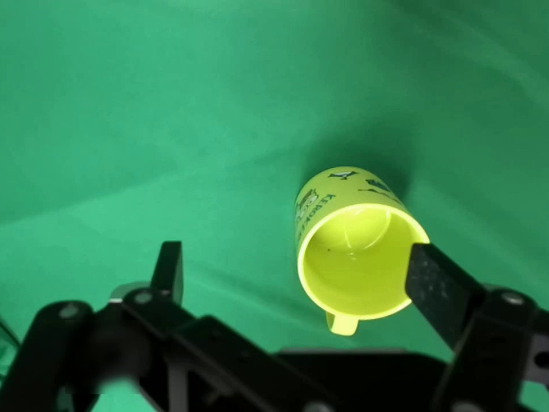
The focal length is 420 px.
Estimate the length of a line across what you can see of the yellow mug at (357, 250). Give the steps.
Physical size ≈ 12.1 cm
Edges: (311, 178), (397, 311)
Apparent size = √((397 - 311)² + (311 - 178)²) = 158 px
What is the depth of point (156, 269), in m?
0.13
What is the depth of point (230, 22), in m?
0.32
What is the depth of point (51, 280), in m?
0.43
